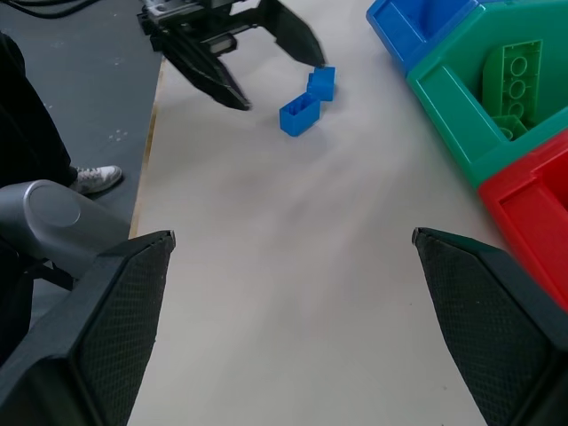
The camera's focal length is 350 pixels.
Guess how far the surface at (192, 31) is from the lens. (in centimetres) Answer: Roughly 24.0 cm from the viewpoint.
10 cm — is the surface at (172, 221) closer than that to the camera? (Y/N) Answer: N
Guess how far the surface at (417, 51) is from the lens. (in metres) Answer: Looks like 0.270 m.
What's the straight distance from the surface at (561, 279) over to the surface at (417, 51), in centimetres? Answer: roughly 19.3 cm
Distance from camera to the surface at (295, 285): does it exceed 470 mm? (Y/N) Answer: N
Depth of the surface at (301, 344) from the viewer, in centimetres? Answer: It's roughly 18.1 cm from the lens.
